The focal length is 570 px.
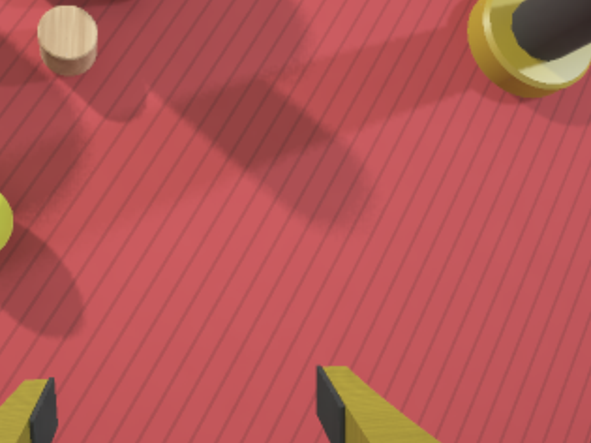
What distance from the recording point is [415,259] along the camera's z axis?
40.9cm

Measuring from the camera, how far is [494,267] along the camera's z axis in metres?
0.430

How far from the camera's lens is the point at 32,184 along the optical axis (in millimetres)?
324

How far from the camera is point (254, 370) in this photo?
35.7cm

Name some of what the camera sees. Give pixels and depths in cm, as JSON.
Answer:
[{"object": "cylinder", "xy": [68, 40], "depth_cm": 32.0}]

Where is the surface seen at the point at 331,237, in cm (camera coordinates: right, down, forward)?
(2.1, 1.0, 39.0)

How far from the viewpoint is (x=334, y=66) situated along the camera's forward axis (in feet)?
1.352

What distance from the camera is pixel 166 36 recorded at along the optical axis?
37.0 centimetres

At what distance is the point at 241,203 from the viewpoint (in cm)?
37.1

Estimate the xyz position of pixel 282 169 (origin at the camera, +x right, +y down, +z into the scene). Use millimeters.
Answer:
(-10, -35, 385)

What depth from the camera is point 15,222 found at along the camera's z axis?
0.317 metres
